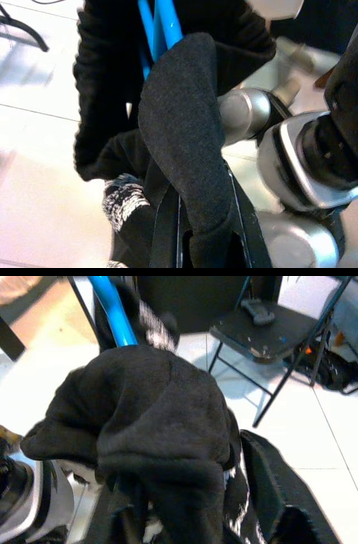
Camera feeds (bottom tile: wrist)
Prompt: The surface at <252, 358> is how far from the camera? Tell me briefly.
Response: From the lens, the surface at <252, 358> is about 79.2 cm away.

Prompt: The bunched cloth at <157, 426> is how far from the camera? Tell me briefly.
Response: From the lens, the bunched cloth at <157, 426> is about 7.0 cm away.

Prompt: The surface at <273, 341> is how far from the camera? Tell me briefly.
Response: From the lens, the surface at <273, 341> is about 81.1 cm away.

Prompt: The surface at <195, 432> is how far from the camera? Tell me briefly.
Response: From the lens, the surface at <195, 432> is about 7.2 cm away.

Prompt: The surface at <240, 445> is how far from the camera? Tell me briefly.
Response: From the lens, the surface at <240, 445> is about 9.5 cm away.

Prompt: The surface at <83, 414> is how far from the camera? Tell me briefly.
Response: From the lens, the surface at <83, 414> is about 9.7 cm away.

